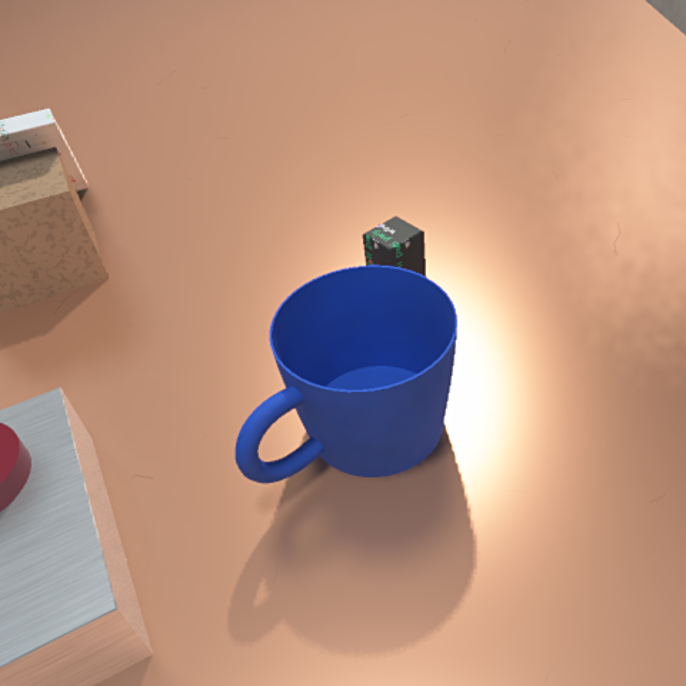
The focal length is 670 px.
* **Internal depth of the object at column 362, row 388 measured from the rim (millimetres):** 65
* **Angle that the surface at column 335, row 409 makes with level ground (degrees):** 86
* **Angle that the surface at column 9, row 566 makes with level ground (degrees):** 0
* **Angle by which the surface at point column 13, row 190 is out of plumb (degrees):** 90
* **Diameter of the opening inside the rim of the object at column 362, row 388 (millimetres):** 84
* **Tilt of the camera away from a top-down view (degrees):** 47
